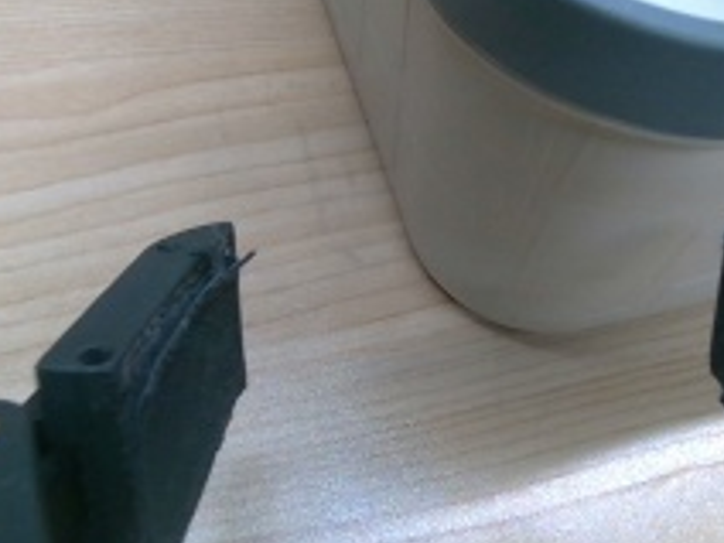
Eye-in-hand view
[request] What distance is the bin @ (568,8) from the camera at? Answer in centimeters. A rough figure will do.
[reply] around 8 centimetres
[request] camera to the spot at pixel (138,288) distance pls
Answer in centimeters. A rough figure will do.
[reply] around 8 centimetres
[request] Which one's nearer, the spot at pixel (653,189) or the spot at pixel (278,367)?
[reply] the spot at pixel (653,189)
